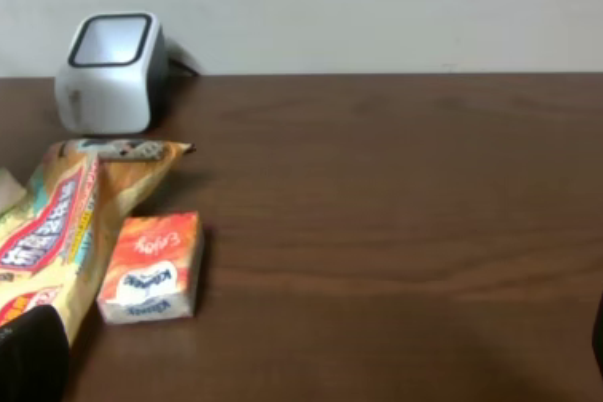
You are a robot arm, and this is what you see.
How wide must the gripper open to fit around the small orange box?

53 mm

Which is further off, the white barcode scanner or the small orange box?

the white barcode scanner

